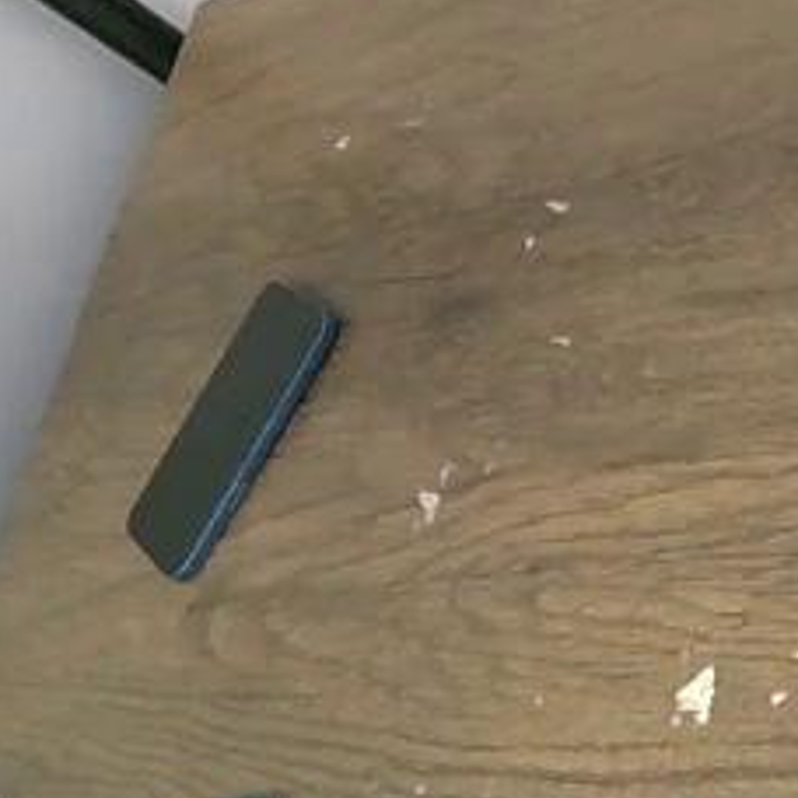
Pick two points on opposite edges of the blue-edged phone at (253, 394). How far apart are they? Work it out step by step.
Real size: about 15.1 cm
Endpoints: (154, 561), (315, 291)
Apparent size = sqrt((315 - 154)^2 + (561 - 291)^2) = 314 px
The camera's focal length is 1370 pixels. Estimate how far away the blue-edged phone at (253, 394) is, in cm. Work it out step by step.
Distance = focal length * real size / apparent size = 1370 * 15.1 / 314 = 65.9 cm
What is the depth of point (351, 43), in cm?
77.5
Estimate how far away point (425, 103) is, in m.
0.700
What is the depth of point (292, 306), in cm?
67.4
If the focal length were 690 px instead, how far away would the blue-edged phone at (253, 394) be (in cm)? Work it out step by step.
Distance = focal length * real size / apparent size = 690 * 15.1 / 314 = 33.2 cm
